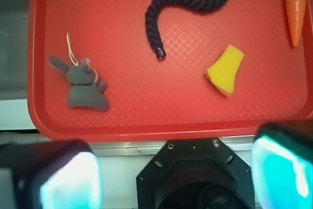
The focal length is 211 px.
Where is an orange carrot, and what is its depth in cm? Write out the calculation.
Position in the image: (295, 2)
Edge pixels: (285, 2), (306, 2)
Size in pixels = 306 - 285 = 21 px
Physical size ≈ 2.9 cm
Depth = focal length × physical size / size in pixels = 211 × 2.9 / 21 = 29.1 cm
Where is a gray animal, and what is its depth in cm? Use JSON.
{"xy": [81, 84], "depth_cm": 26.4}
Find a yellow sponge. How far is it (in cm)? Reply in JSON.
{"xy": [225, 71], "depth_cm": 27.3}
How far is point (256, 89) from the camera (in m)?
0.30
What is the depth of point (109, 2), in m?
0.31
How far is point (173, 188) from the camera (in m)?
0.22
